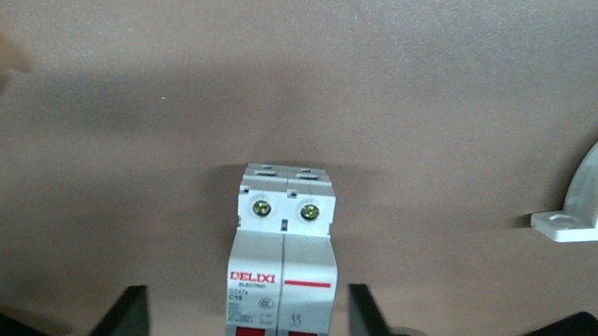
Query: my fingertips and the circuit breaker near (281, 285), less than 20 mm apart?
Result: No
